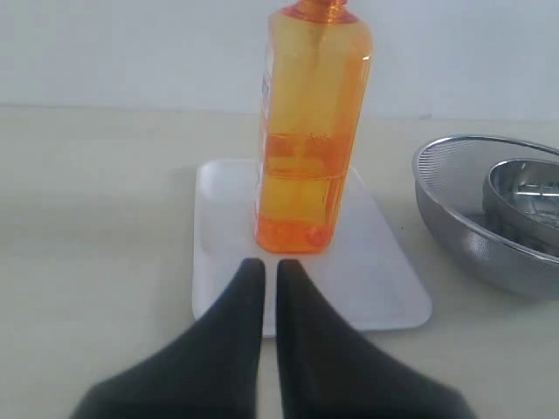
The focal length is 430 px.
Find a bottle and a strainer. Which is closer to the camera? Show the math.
Bottle: pixel (319, 48), depth: about 29.9 cm
Strainer: pixel (452, 166), depth: about 46.6 cm
Compare the depths: 29.9 < 46.6
Answer: bottle
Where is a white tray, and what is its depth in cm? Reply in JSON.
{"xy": [363, 274], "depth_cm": 38.7}
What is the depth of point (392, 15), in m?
0.61
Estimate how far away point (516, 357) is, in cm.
32.6
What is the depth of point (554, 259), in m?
0.31
